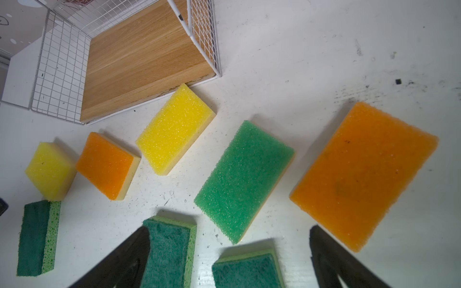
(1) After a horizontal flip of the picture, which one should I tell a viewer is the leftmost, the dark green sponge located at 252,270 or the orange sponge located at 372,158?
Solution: the orange sponge
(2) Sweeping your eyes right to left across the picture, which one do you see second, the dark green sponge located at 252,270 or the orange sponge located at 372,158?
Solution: the dark green sponge
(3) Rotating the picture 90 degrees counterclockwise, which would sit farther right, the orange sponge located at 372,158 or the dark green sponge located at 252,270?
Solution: the dark green sponge
